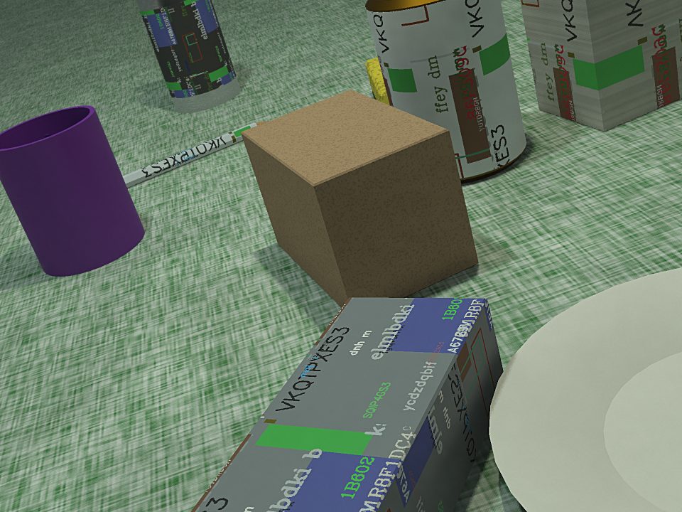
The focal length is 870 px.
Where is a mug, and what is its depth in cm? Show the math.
Pixel: (68, 191)
Edge pixels: (16, 213), (119, 171)
Size in pixels = sqrt((119 - 16)^2 + (213 - 171)^2) = 111 px
Physical size: about 6.6 cm
Depth = focal length * physical size / size in pixels = 870 * 6.6 / 111 = 51.7 cm
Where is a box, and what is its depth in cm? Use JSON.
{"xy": [363, 196], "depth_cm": 38.1}
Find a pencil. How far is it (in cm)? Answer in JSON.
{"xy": [186, 156], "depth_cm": 67.2}
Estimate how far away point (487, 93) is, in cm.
48.0
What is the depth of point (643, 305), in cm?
33.0
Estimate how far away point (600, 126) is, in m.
0.52
